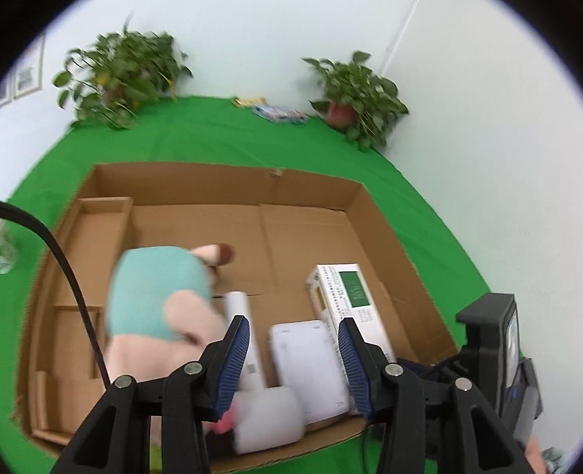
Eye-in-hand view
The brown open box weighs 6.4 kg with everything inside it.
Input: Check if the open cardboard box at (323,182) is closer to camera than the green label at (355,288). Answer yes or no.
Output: no
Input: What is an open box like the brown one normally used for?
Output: Holding or storing things
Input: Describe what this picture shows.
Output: A black two-fingered gripper is held over an open brown box containing a soft pink and teal item and several white items, on a green surface with leafy plants behind.
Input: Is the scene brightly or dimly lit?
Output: Brightly lit
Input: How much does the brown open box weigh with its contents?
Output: 6.4 kg
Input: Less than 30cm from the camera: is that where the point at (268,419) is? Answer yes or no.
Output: yes
